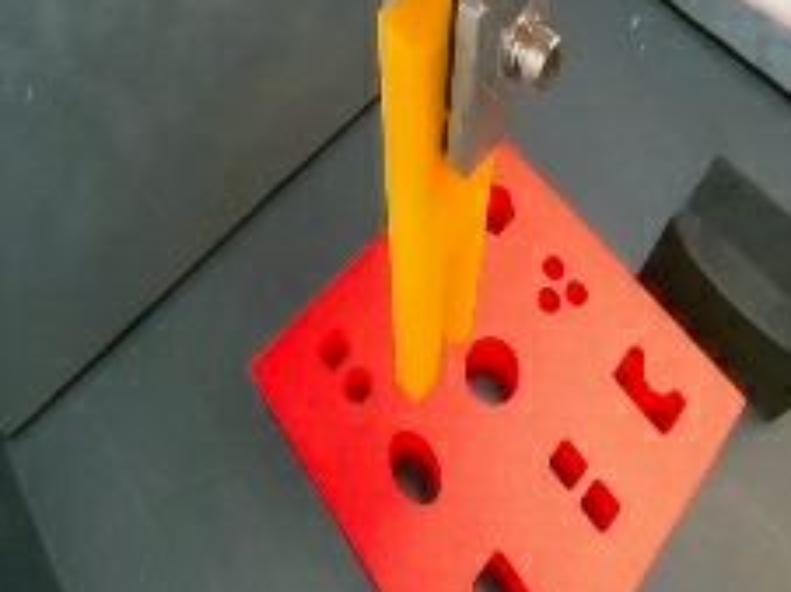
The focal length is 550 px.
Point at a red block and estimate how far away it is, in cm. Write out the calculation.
Pixel: (554, 457)
Endpoints: (363, 559), (649, 301)
Size in pixels = sqrt((649 - 363)**2 + (559 - 301)**2) = 385 px
Actual size ~ 22.7 cm
Depth = focal length * actual size / size in pixels = 550 * 22.7 / 385 = 32.4 cm
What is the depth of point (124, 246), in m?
0.41
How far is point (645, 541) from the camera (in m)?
0.32
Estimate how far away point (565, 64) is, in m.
0.54
